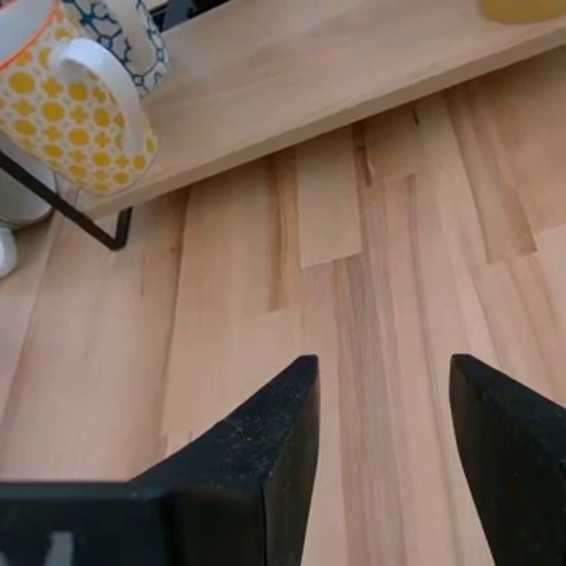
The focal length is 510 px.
Getting the TCP in line with the yellow mug at (33,77) takes 0.18m left and 0.06m up.
Distance from the claw tips to the white handle at (2,235) is estimated at 0.43m.
In the gripper's forward direction, the gap from the tips to the yellow mug at (33,77) measures 0.20m.
